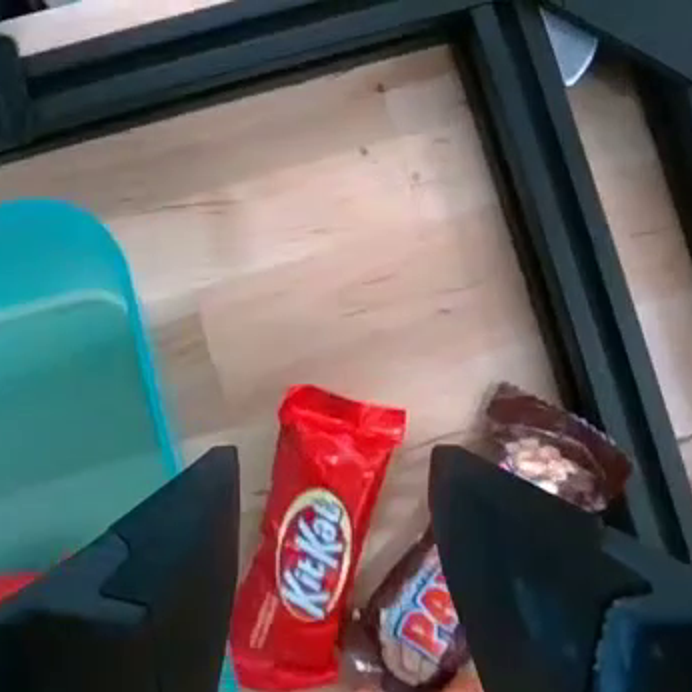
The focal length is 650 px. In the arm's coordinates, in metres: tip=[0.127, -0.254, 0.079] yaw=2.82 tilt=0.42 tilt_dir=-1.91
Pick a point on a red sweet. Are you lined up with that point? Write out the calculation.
Red sweet: pixel (343, 433)
Where the gripper would land: (319, 440)
Error right in the picture: about 0.007 m
Error up in the picture: about 0.002 m
Picture right, in the arm's axes = (cos(yaw), sin(yaw)) = (cos(2.82), sin(2.82)) = (-0.949, 0.316)
Picture up, in the arm's axes = (-sin(yaw), cos(yaw)) = (-0.316, -0.949)
Move = error right * picture right + error up * picture up = 0.007 * (-0.949, 0.316) + 0.002 * (-0.316, -0.949) = (-0.007, 0.000) m
Target = tip + move = (0.127, -0.254) + (-0.007, 0.000) = (0.120, -0.254) m
Length of the move = sqrt((-0.007)^2 + 0.000^2) = 0.007 m
Lined up (within 0.02 m)? 0.007 < 0.02, so yes
